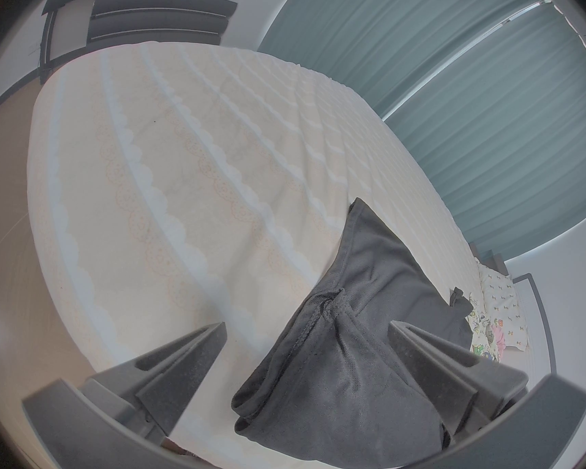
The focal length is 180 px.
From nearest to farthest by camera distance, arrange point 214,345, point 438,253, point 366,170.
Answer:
point 214,345, point 366,170, point 438,253

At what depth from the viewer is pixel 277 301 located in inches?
5.47

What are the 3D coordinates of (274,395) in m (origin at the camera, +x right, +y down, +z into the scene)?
(-0.015, 0.110, 0.095)

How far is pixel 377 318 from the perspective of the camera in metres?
0.178

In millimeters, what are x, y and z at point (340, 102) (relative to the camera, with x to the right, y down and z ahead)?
(173, -503, 565)

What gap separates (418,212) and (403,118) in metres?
1.195

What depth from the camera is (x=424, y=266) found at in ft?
1.060

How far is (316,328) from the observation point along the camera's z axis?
0.137m

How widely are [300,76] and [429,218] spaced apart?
65.9 centimetres

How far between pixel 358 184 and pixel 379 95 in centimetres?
144.4

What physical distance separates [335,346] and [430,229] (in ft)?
1.754

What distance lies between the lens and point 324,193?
234 mm

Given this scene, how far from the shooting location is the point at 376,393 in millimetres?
131

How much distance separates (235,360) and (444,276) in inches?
21.38

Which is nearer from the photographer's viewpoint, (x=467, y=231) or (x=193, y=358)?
(x=193, y=358)

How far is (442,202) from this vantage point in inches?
36.93

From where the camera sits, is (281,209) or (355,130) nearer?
(281,209)

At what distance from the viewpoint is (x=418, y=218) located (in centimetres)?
43.1

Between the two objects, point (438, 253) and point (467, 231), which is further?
point (467, 231)

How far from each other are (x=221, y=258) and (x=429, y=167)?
67.10 inches

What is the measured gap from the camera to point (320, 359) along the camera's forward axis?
12.4 cm

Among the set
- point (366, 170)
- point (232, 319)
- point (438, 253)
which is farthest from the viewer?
point (438, 253)

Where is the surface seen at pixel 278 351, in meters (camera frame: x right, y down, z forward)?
(-0.012, 0.085, 0.115)
